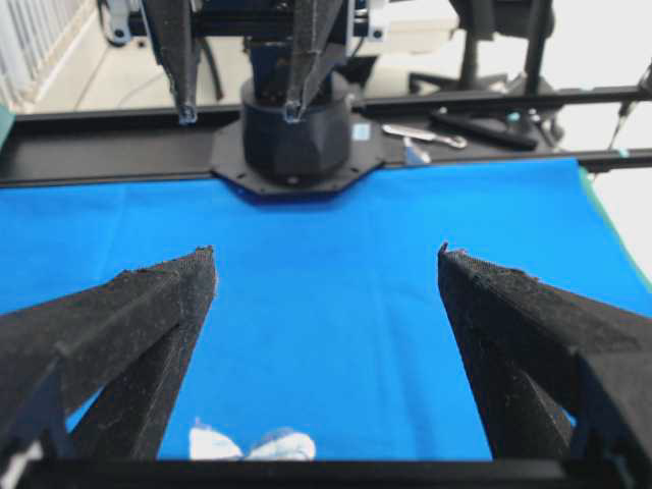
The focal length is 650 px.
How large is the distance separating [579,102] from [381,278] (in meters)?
0.496

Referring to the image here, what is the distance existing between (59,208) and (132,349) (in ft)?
2.192

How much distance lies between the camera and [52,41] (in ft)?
8.387

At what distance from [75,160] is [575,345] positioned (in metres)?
0.826

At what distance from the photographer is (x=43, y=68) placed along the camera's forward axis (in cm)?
245.9

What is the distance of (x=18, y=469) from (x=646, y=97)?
3.303 feet

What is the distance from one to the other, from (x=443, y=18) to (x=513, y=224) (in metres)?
0.859

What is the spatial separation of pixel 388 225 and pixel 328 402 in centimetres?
24.0

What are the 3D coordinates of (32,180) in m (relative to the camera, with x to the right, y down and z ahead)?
(-0.340, -0.072, 0.779)

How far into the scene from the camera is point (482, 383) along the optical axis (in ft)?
0.441

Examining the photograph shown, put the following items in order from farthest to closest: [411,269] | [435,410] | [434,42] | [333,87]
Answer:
[434,42] → [333,87] → [411,269] → [435,410]

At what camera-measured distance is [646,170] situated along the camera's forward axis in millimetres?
765

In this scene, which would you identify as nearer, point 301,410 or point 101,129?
point 301,410

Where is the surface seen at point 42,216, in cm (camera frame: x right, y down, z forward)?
(-30.2, -2.6, 71.8)

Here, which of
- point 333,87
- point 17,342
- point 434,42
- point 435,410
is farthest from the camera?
point 434,42

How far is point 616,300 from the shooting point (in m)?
0.579

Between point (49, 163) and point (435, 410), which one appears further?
point (49, 163)

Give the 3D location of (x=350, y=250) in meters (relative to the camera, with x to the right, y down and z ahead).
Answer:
(0.037, 0.010, 0.650)

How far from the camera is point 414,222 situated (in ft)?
2.243

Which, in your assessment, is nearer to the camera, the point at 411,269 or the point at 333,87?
the point at 411,269

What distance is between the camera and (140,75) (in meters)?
2.571

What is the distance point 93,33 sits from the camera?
2887 millimetres

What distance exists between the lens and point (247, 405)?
50.1cm
